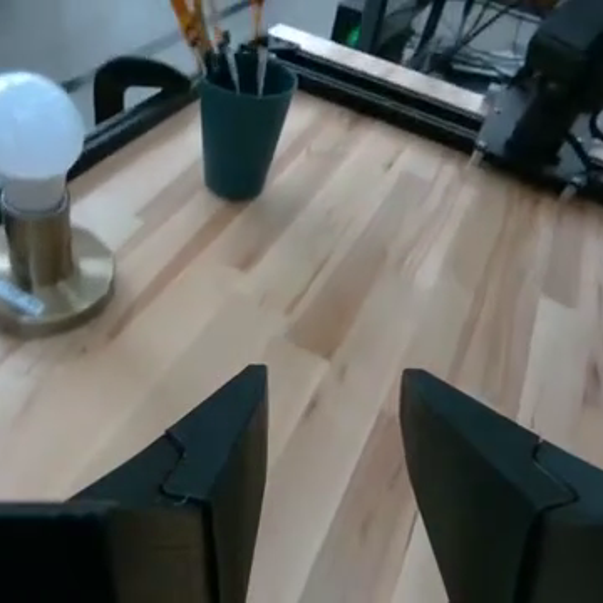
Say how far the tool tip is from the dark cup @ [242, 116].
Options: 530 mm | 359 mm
359 mm
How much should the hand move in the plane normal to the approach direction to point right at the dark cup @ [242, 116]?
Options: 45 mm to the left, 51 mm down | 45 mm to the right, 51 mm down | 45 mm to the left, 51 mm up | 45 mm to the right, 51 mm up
45 mm to the left, 51 mm up
